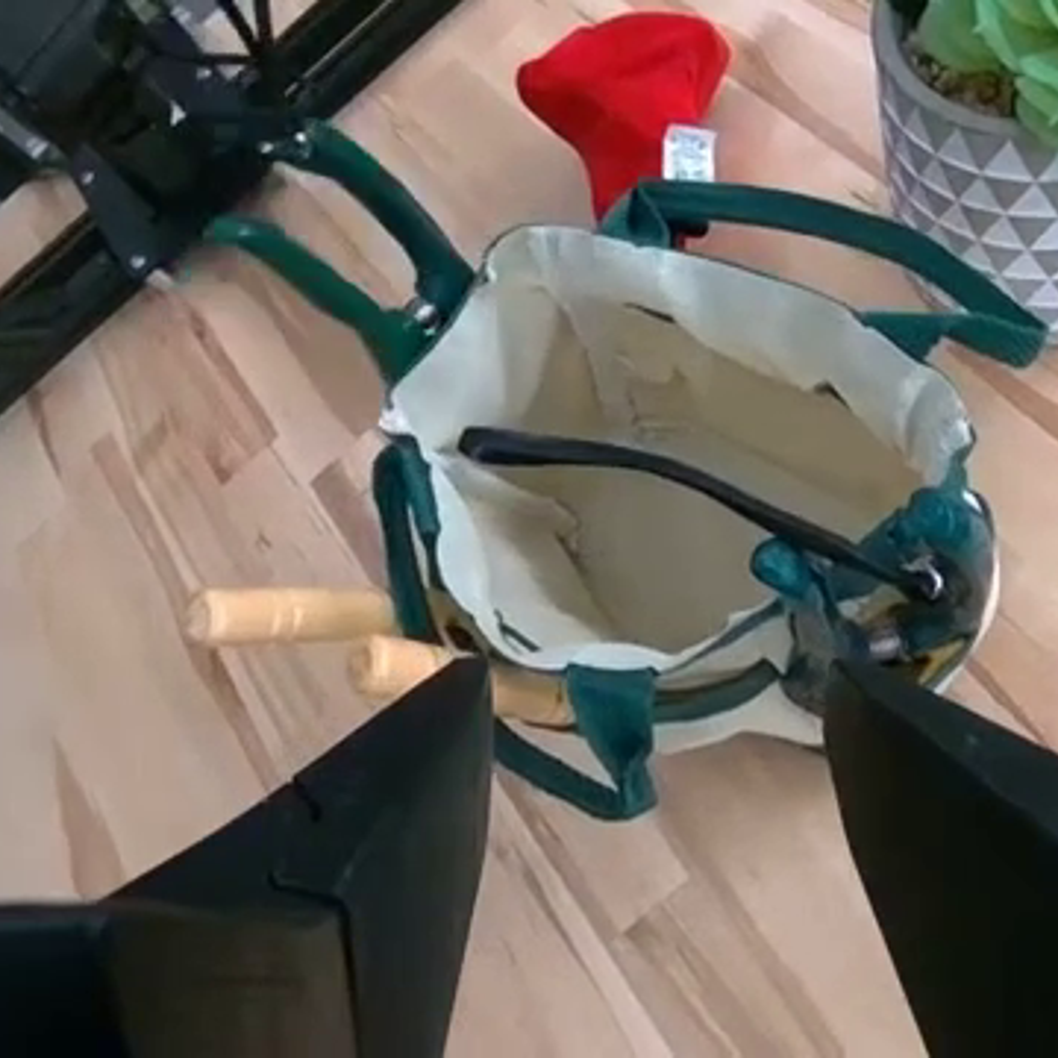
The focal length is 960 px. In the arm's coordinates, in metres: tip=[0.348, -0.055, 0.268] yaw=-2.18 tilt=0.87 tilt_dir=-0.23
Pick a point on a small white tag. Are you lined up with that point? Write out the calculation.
Small white tag: pixel (689, 142)
Where the gripper would land if it went straight down: (927, 873)
Gap right in the picture ≈ -0.050 m
Gap up in the picture ≈ 0.298 m
Picture right, in the arm's axes = (cos(yaw), sin(yaw)) = (cos(-2.18), sin(-2.18)) = (-0.572, -0.820)
Picture up, in the arm's axes = (-sin(yaw), cos(yaw)) = (0.820, -0.572)
Move = gap right × picture right + gap up × picture up = -0.050 × (-0.572, -0.820) + 0.298 × (0.820, -0.572) = (0.273, -0.129) m
New position = tip + move = (0.348, -0.055) + (0.273, -0.129) = (0.621, -0.184) m
Distance to move = √(0.273² + (-0.129)²) = 0.302 m
Lined up (within 0.02 m)? 0.302 ≥ 0.02, so no
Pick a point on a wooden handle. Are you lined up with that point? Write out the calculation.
Wooden handle: pixel (539, 703)
Where the gripper would land if it went straight down: (927, 873)
Gap right in the picture ≈ -0.085 m
Gap up in the picture ≈ 0.037 m
Picture right, in the arm's axes = (cos(yaw), sin(yaw)) = (cos(-2.18), sin(-2.18)) = (-0.572, -0.820)
Picture up, in the arm's axes = (-sin(yaw), cos(yaw)) = (0.820, -0.572)
Move = gap right × picture right + gap up × picture up = -0.085 × (-0.572, -0.820) + 0.037 × (0.820, -0.572) = (0.079, 0.049) m
New position = tip + move = (0.348, -0.055) + (0.079, 0.049) = (0.427, -0.006) m
Distance to move = √(0.079² + 0.049²) = 0.093 m
Lined up (within 0.02 m)? 0.093 ≥ 0.02, so no
